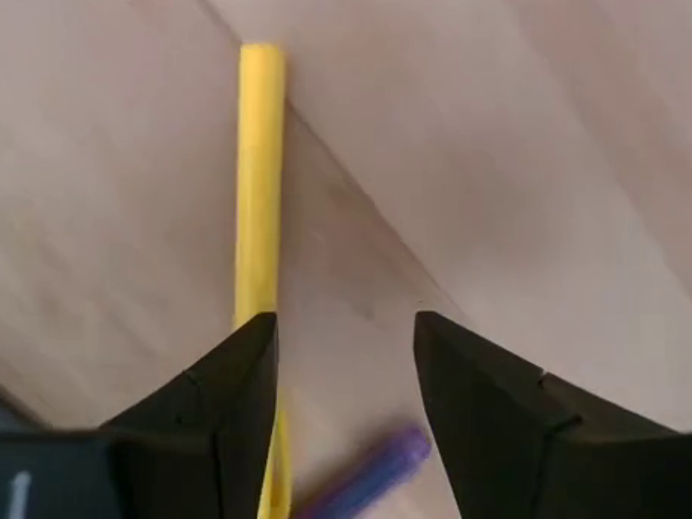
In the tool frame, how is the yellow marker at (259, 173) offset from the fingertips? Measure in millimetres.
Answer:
Left: 20 millimetres / up: 35 millimetres / forward: 8 millimetres
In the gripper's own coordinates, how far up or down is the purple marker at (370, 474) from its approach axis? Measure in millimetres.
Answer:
Down: 49 millimetres
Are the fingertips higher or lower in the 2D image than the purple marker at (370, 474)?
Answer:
Higher
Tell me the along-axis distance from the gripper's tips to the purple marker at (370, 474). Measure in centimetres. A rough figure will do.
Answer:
1 centimetre
